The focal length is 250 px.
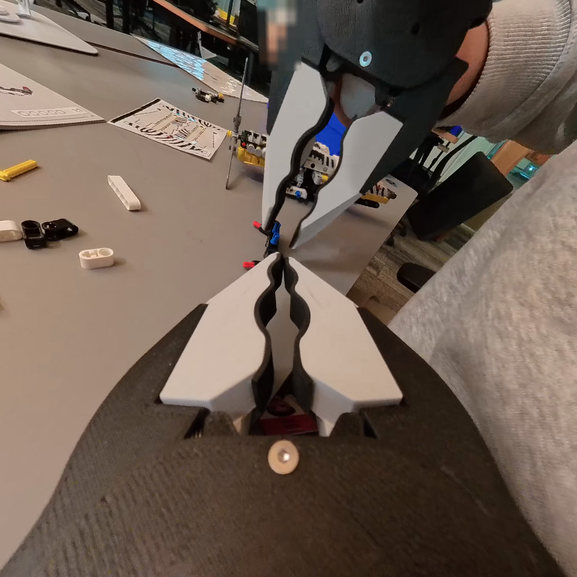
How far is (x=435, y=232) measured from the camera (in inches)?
95.47

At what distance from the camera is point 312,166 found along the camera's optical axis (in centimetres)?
29.6

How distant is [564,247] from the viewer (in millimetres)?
107

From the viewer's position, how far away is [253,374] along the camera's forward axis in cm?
7.1

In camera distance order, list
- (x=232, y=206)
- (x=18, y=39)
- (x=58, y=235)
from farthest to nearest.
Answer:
(x=18, y=39) > (x=232, y=206) > (x=58, y=235)

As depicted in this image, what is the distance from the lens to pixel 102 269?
0.470 feet

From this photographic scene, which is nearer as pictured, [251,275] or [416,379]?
[416,379]

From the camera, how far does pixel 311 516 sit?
0.04 meters

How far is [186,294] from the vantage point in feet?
0.51

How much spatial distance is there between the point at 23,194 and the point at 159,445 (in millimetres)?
194

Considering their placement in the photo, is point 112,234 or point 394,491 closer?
point 394,491

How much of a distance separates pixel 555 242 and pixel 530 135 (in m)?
0.20

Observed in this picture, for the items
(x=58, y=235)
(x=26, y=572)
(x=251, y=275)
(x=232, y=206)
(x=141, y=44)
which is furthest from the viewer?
(x=141, y=44)

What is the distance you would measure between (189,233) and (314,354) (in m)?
0.16

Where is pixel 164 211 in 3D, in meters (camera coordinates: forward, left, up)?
(0.199, 0.098, 0.061)

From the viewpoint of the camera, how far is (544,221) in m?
0.12

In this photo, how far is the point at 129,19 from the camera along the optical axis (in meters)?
3.28

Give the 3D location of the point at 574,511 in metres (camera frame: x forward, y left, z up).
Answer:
(0.073, -0.081, -0.063)

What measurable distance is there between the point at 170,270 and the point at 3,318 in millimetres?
75

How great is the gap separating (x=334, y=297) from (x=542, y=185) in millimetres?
155

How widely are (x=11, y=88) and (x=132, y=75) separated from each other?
8.91 inches

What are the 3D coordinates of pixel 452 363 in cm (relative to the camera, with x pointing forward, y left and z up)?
(13.9, -8.8, -4.0)
